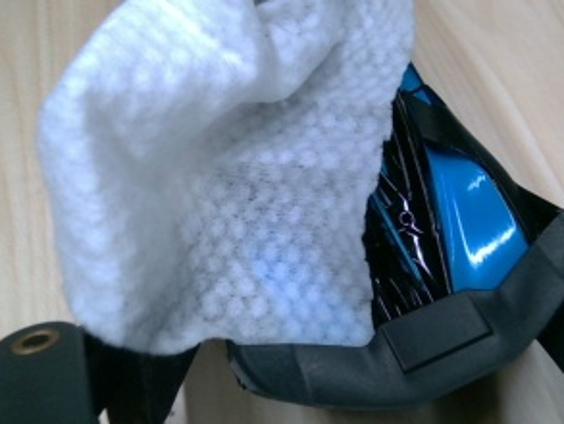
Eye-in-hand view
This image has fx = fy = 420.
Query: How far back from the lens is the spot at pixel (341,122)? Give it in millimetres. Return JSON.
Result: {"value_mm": 71}
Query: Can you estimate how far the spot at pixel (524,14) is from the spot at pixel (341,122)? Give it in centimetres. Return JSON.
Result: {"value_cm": 12.2}
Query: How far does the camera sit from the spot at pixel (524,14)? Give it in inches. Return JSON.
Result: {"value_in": 5.7}
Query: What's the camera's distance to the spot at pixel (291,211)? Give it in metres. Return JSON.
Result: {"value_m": 0.067}
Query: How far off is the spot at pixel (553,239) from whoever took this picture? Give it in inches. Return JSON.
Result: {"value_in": 2.7}
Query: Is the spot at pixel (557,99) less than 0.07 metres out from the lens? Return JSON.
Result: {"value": false}
